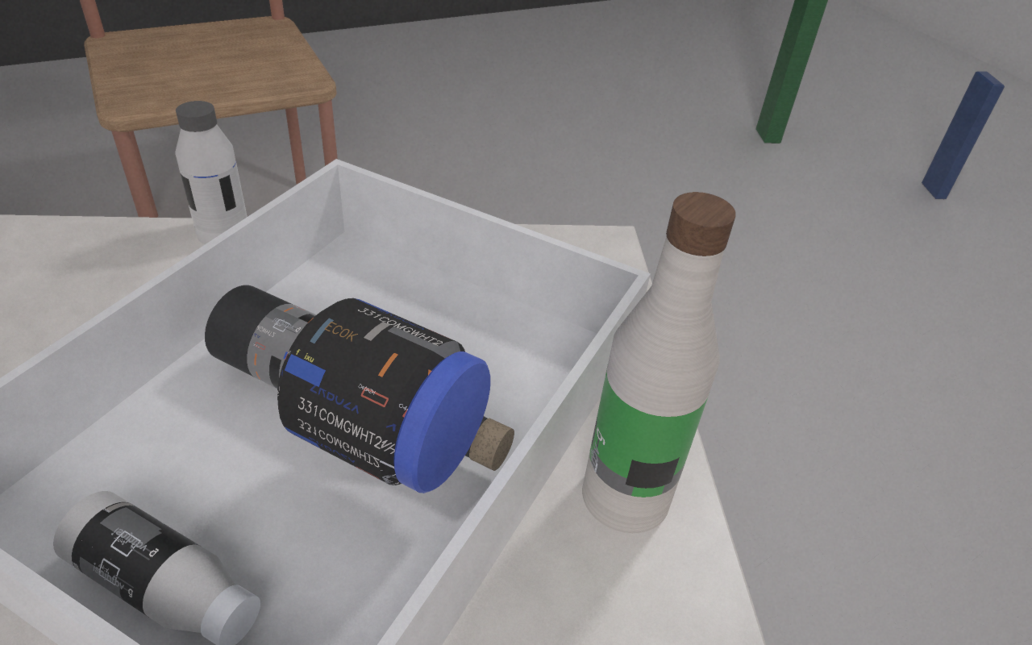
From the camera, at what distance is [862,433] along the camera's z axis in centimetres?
153.1

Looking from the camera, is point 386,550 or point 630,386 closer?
point 630,386

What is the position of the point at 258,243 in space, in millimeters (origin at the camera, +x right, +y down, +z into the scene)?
(-208, -64, 613)

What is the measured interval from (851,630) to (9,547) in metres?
1.19

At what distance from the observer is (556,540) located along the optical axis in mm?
487

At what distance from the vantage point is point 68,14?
2480 millimetres

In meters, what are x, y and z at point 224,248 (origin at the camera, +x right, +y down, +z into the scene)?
(-0.223, -0.056, 0.580)

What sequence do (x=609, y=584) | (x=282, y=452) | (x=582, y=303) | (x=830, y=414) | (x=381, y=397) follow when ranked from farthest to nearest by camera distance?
(x=830, y=414) → (x=582, y=303) → (x=282, y=452) → (x=609, y=584) → (x=381, y=397)

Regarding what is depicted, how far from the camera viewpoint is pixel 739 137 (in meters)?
2.46

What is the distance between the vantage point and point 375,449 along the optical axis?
0.40 m

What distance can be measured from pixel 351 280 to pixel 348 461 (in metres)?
0.27

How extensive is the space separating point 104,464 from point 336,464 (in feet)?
0.50

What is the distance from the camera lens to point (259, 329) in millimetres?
529

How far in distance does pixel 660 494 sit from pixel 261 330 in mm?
291

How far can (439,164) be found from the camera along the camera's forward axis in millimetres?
2207

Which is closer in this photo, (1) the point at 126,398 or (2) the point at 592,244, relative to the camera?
(1) the point at 126,398

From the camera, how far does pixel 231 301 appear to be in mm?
543
